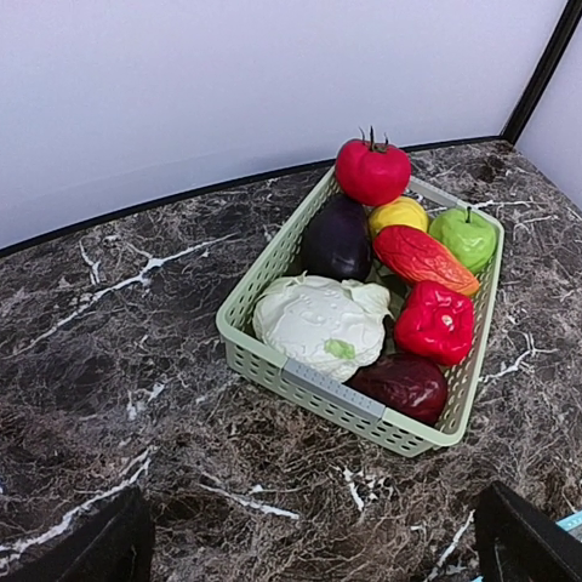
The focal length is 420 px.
The forward distance from the fingertips along the gripper's pointing direction to the pale green slatted basket at pixel (285, 376) is 7 inches.
